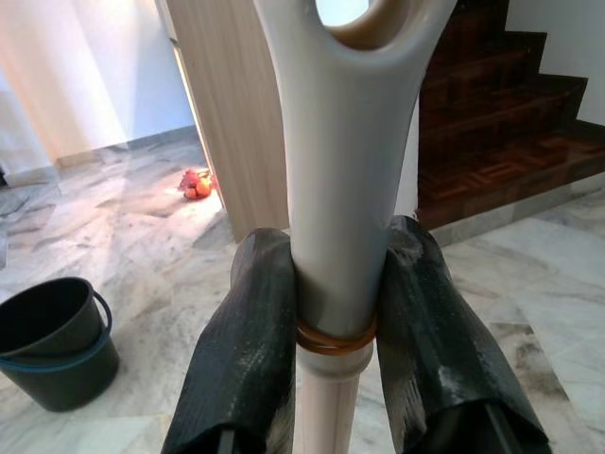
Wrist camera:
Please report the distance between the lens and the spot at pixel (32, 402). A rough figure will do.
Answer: I'd say 106 cm.
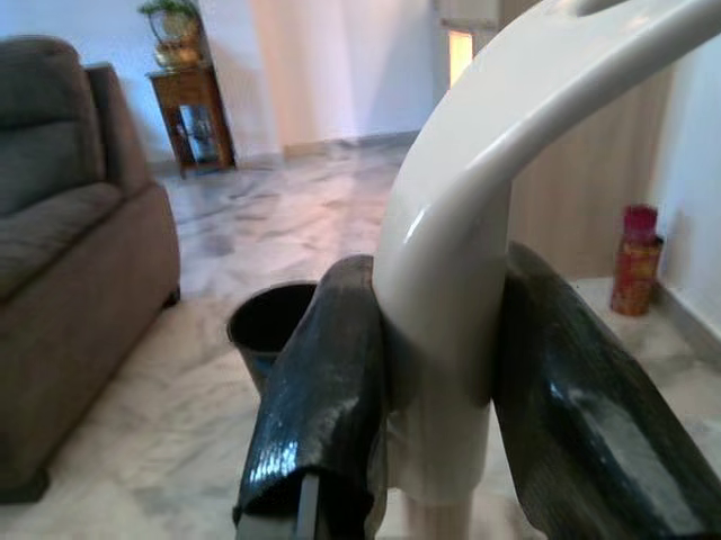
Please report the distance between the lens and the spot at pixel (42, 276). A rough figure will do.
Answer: I'd say 98 cm.
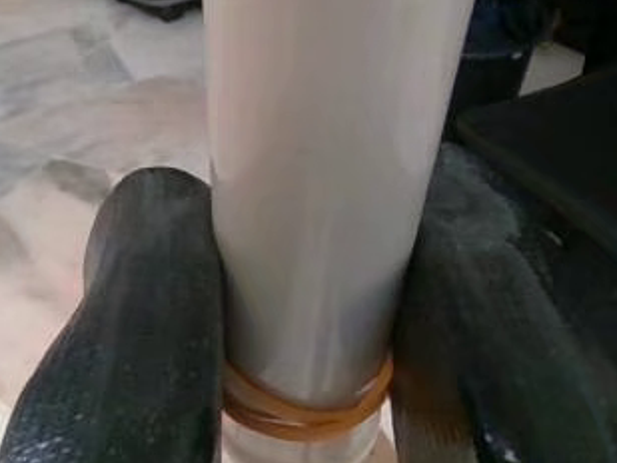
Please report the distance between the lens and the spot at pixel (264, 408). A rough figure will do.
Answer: I'd say 9 cm.
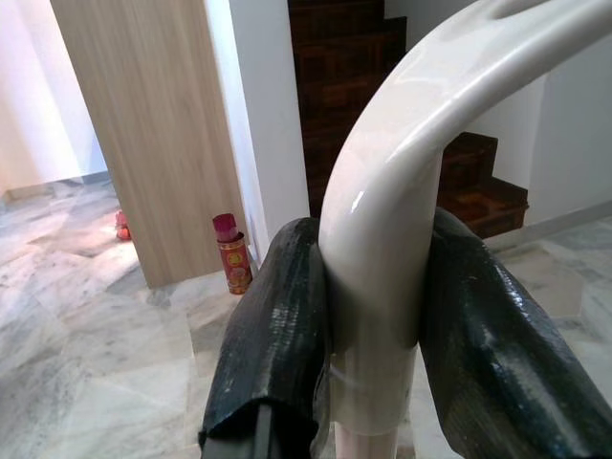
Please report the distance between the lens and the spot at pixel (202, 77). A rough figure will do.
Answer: I'd say 131 cm.
